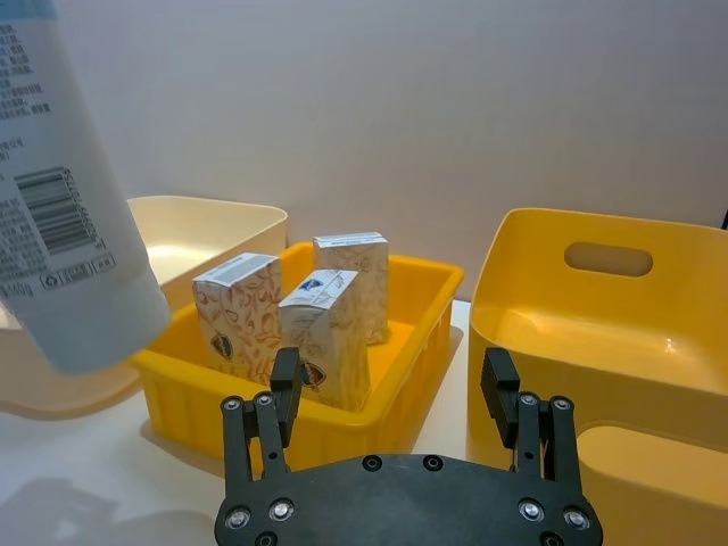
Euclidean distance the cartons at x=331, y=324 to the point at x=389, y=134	11 in.
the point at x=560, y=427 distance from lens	6 in.
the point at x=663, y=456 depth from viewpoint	12 in.
